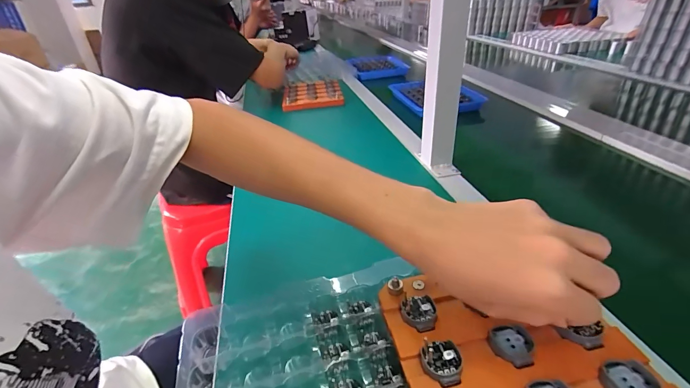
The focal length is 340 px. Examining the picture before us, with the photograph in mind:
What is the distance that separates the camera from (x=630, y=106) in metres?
0.960

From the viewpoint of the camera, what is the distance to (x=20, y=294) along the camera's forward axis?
0.201 m

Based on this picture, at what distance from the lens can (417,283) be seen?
280 millimetres

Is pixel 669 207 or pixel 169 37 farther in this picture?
pixel 669 207

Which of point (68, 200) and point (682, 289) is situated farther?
point (682, 289)

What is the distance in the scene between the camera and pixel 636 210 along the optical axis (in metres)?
1.004

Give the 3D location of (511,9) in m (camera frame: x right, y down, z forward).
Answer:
(0.798, -0.882, 1.618)

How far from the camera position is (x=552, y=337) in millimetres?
236

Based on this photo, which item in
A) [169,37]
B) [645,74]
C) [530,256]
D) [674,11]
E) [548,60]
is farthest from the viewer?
[548,60]

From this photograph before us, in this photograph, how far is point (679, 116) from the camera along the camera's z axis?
2.780ft

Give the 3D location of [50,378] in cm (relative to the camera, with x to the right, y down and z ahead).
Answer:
(-19.4, 12.2, 22.2)

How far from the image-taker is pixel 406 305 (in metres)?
0.261

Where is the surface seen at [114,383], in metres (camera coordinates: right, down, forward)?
(-0.248, 0.204, 0.364)

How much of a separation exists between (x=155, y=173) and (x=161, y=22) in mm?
634

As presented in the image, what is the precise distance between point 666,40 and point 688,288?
693 millimetres

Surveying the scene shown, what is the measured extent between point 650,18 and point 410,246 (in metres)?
1.150

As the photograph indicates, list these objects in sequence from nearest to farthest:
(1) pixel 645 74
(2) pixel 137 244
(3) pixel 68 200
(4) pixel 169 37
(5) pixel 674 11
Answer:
(3) pixel 68 200
(4) pixel 169 37
(5) pixel 674 11
(1) pixel 645 74
(2) pixel 137 244

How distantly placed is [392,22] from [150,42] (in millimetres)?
2261

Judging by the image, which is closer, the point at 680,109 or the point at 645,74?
the point at 680,109

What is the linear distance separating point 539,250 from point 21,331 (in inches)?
12.12

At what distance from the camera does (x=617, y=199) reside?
1.024 meters

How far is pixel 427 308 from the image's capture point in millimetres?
259

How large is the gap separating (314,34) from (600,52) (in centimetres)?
115.5
